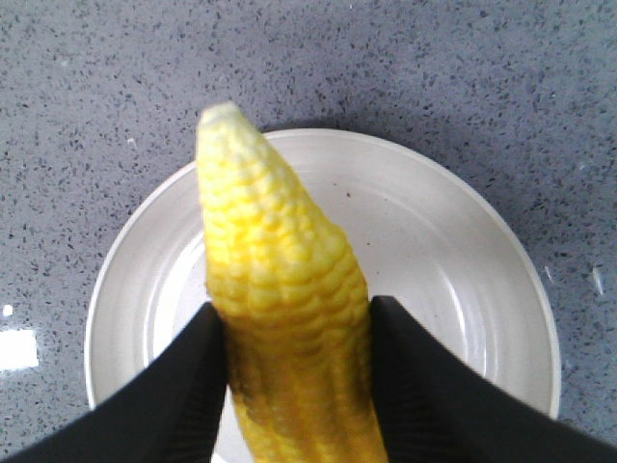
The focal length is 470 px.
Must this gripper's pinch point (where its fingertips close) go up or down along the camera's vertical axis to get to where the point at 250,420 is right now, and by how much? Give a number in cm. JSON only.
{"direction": "down", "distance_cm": 2.0}

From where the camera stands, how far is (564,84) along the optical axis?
21.4 centimetres

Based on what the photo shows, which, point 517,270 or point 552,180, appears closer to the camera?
point 517,270

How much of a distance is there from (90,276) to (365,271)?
0.139 meters

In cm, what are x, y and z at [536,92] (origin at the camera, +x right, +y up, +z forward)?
(10.6, 5.3, 21.5)

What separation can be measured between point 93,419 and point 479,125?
0.647ft

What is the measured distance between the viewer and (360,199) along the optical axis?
0.212m

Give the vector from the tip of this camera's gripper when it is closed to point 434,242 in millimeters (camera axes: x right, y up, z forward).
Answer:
(59, 17, 88)

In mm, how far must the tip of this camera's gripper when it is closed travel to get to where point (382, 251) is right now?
102

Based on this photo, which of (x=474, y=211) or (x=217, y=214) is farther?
(x=474, y=211)

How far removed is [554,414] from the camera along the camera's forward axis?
7.45 inches

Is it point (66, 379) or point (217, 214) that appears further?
point (66, 379)

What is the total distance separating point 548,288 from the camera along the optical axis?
21.6 centimetres

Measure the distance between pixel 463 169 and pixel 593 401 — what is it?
11.8 cm

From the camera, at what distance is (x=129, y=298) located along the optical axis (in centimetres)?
22.0

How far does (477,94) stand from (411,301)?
0.098 meters

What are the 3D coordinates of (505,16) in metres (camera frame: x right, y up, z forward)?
(0.093, 0.087, 0.216)

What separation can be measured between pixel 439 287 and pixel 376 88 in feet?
0.311

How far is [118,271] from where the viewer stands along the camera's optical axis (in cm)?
21.4

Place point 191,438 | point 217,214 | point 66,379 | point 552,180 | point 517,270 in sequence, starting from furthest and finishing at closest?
1. point 66,379
2. point 552,180
3. point 517,270
4. point 217,214
5. point 191,438

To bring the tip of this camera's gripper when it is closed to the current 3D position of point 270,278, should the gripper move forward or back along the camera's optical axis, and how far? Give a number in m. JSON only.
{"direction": "back", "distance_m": 0.022}

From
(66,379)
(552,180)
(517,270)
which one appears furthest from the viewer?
(66,379)

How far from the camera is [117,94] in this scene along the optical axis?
0.239 m

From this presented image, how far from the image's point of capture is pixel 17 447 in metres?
0.252

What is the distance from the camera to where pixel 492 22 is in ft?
0.712

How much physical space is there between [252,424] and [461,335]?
0.414ft

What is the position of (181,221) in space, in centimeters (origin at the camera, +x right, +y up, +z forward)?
(-5.2, -0.5, 21.7)
